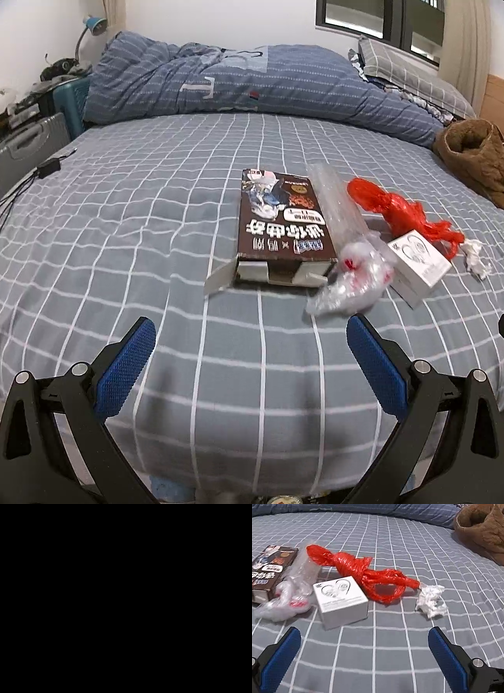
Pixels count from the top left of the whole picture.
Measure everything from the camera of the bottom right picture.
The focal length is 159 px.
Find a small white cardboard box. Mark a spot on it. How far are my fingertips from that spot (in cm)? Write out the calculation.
Where the fingertips would meet: at (366, 629), depth ≈ 12.9 cm
Small white cardboard box: at (341, 600), depth ≈ 22.7 cm
Forward = object depth - fingertip depth = 22.7 - 12.9 = 9.8 cm
Right of the fingertips ≈ -3.7 cm
Down from the fingertips ≈ -1.4 cm
Total distance = sqrt(forward^2 + right^2 + down^2) = sqrt(9.8^2 + (-3.7)^2 + (-1.4)^2) = 10.6 cm
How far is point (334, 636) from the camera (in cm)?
21.6
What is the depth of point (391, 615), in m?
0.259
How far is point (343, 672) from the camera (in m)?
0.170
